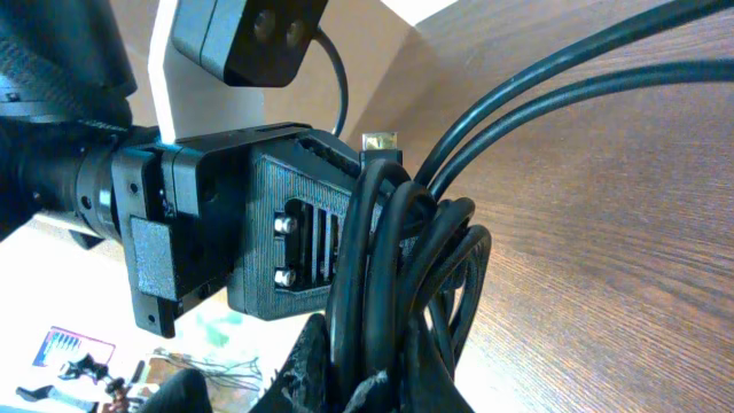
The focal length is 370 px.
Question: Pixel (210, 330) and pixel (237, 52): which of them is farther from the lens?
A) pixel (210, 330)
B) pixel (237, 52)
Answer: A

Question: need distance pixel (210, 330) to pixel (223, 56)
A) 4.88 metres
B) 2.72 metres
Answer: B

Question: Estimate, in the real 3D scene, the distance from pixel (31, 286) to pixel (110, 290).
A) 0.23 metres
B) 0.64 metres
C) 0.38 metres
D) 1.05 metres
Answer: C

